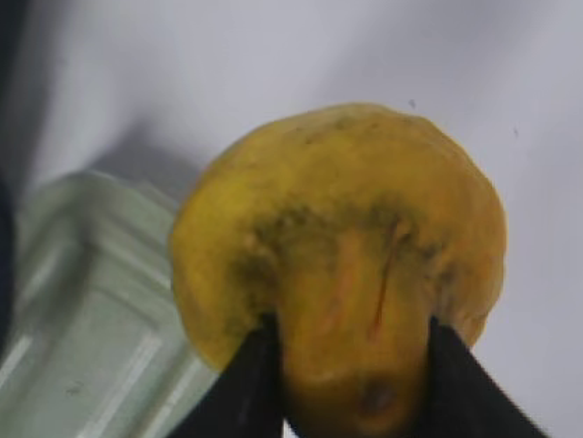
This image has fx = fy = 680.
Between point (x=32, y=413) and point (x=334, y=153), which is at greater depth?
Point (x=32, y=413)

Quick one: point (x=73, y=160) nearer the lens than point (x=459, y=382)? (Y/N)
N

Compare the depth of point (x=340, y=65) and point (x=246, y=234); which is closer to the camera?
Point (x=246, y=234)

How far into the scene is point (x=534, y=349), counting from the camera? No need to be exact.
0.31 m

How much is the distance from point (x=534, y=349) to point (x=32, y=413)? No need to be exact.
0.21 m

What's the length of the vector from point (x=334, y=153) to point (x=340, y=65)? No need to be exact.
0.19 m

